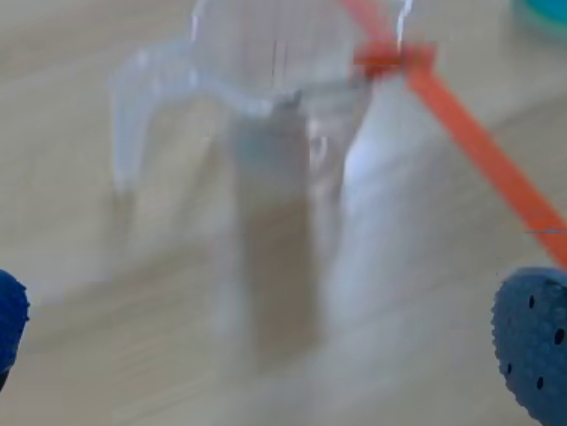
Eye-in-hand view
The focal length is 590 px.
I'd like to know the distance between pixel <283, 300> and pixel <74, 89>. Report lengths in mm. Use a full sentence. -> The distance from pixel <283, 300> to pixel <74, 89> is 181 mm.
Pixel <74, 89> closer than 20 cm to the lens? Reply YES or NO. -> NO
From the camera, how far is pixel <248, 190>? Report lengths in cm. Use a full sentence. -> Pixel <248, 190> appears at a camera distance of 32.1 cm.
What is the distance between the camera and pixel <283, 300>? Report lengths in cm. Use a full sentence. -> Pixel <283, 300> appears at a camera distance of 28.9 cm.
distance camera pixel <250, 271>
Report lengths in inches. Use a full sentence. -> The distance between the lens and pixel <250, 271> is 11.6 in.
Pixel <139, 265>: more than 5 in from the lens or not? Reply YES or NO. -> YES
